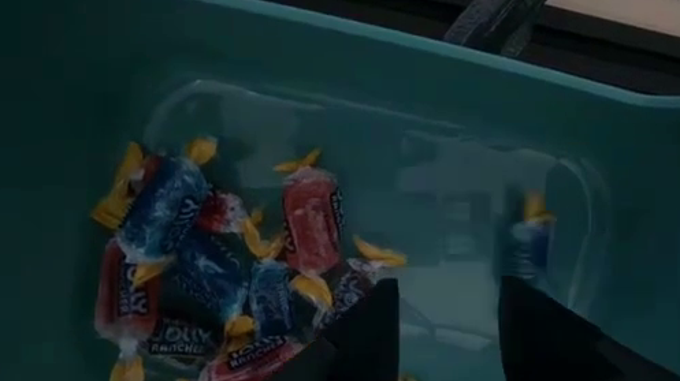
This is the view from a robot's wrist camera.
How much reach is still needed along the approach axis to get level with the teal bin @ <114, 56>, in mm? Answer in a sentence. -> The along-axis distance from the fingertips to the teal bin @ <114, 56> works out to 35 millimetres.
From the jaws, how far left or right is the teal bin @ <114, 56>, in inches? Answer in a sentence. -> The side-to-side move that centers the gripper on the teal bin @ <114, 56> is 3.5 inches to the left.
